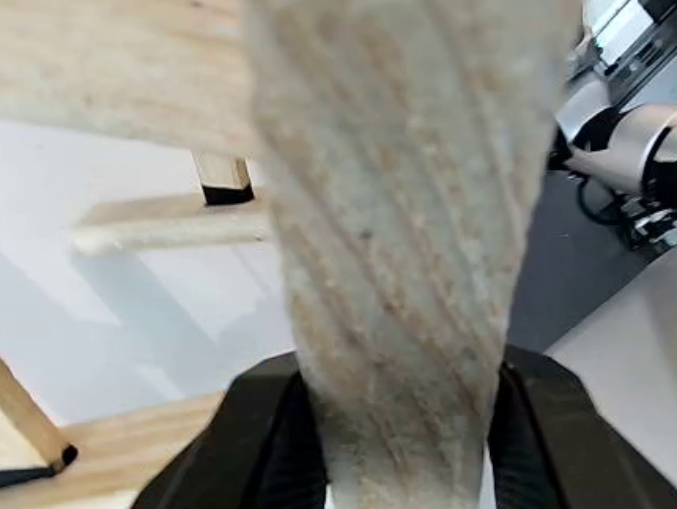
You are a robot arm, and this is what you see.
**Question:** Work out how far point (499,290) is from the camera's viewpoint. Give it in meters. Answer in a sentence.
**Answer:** Measured from the camera, point (499,290) is 0.061 meters away.

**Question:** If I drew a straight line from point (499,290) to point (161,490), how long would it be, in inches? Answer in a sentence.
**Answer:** In the real scene, point (499,290) and point (161,490) are separated by 2.0 inches, point to point.

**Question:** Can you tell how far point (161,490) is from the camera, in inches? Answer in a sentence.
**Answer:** In camera coordinates, point (161,490) has a depth of 2.4 inches.

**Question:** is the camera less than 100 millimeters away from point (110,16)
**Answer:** yep

